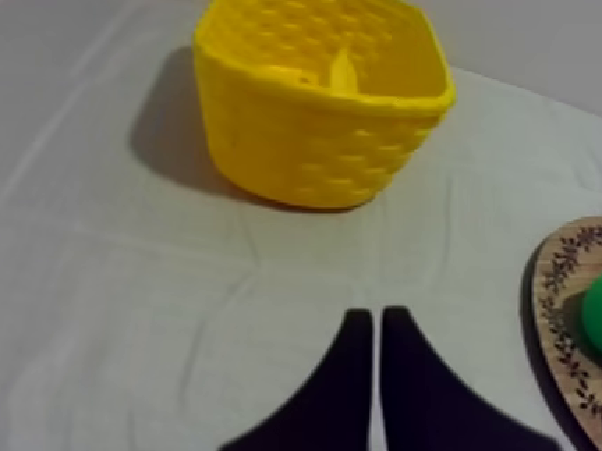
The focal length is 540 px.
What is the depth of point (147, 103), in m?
0.48
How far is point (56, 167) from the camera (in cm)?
38.4
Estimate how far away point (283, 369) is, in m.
0.32
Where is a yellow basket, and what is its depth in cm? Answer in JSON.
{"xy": [308, 110], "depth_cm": 34.0}
